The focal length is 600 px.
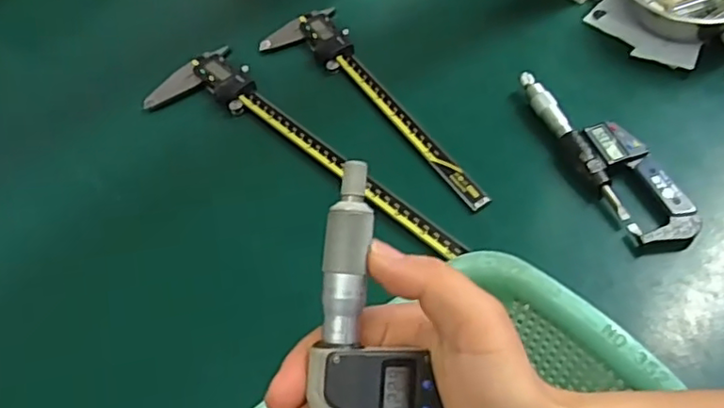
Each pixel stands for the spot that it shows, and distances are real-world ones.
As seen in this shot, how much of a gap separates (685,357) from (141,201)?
41.9cm

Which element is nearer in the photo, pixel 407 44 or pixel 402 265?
pixel 402 265

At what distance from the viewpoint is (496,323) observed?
0.701 ft

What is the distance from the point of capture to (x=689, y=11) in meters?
0.497

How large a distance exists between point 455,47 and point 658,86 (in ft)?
0.610

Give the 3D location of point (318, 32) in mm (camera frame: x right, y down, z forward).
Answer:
(-40, -164, 576)

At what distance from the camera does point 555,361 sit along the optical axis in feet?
1.114

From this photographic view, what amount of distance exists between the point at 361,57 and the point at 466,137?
0.142 m

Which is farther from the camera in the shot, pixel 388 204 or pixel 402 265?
pixel 388 204

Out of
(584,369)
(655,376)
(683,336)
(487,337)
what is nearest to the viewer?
(487,337)

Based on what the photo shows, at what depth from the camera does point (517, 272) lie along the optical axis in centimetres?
32.1

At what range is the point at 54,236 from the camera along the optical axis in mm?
505

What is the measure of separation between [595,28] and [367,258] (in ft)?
1.403

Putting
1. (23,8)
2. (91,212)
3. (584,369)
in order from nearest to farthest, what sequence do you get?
(584,369)
(91,212)
(23,8)

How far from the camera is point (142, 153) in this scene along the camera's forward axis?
54.1cm

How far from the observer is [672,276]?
39.2cm

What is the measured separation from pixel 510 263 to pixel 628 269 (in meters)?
0.124

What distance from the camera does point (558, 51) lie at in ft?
1.732

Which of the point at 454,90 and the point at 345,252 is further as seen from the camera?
the point at 454,90

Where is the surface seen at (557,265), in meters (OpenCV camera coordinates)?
(0.138, 0.043, 0.415)

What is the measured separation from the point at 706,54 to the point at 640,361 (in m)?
0.344

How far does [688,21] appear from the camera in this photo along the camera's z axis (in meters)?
0.485

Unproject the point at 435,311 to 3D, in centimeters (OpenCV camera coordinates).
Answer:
(2.8, 3.9, 22.2)
